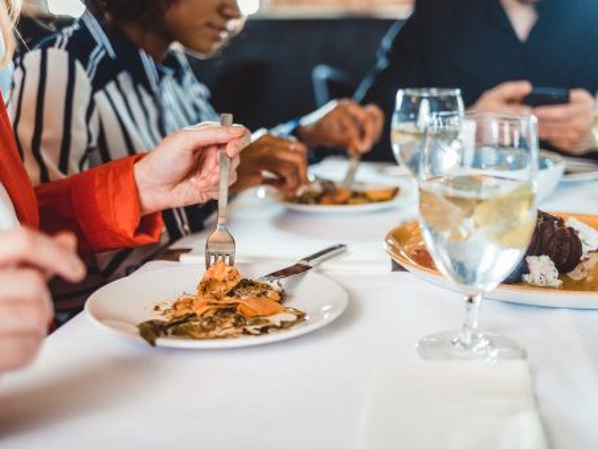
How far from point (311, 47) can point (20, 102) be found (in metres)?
2.62

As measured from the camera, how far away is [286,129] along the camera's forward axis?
180cm

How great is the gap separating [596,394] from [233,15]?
1.33 m

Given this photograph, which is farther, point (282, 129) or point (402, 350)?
point (282, 129)

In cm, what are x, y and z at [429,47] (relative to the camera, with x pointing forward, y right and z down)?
(278, 51, -70)

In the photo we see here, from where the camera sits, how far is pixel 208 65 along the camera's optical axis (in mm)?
3774

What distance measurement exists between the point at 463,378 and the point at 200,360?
0.22 m

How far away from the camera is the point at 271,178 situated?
4.30 ft

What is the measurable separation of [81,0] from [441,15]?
162cm

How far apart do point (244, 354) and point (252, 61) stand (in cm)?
331

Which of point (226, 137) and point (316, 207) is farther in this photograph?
point (316, 207)

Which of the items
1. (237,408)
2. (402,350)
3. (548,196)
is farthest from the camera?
(548,196)

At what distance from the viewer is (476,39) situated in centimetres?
273

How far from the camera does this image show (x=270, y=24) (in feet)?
12.3

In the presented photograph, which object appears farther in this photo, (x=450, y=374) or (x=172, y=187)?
(x=172, y=187)

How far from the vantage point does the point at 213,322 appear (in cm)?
66

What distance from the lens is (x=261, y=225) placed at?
1113 millimetres

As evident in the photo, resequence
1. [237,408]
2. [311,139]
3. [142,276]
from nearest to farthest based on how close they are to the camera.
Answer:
[237,408]
[142,276]
[311,139]

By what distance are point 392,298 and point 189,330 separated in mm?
235

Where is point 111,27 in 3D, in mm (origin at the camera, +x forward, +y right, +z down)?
(1594, -419, -442)

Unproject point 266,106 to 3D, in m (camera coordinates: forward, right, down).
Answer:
(3.83, -0.17, -0.64)

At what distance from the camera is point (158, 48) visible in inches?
68.1

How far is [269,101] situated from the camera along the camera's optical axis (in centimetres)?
382
